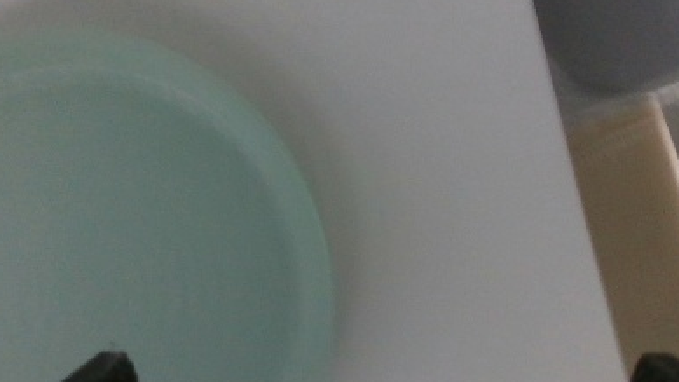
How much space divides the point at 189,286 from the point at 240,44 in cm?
9.6

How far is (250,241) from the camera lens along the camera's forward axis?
0.969 feet

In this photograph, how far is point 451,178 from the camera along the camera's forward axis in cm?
31.0

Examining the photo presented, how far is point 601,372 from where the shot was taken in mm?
302

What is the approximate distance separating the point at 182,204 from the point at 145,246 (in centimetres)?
2.0

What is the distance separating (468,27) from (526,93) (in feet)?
0.12

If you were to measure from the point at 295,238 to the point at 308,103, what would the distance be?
5.3 cm

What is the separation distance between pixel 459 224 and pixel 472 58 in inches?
2.63

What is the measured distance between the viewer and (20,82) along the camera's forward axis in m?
0.30

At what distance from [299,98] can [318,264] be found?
6.5 cm

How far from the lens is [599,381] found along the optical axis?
0.30 m

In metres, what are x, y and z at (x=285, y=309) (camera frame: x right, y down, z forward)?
(-0.020, 0.044, 0.295)

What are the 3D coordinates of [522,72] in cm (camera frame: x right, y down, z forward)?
(7.4, -4.8, 31.8)

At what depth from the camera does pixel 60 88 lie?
0.971 ft

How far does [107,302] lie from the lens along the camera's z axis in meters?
0.29

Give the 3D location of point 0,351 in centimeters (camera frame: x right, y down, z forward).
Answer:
(-12.2, 5.8, 28.6)

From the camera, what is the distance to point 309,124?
306 millimetres

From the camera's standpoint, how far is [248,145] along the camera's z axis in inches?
11.71
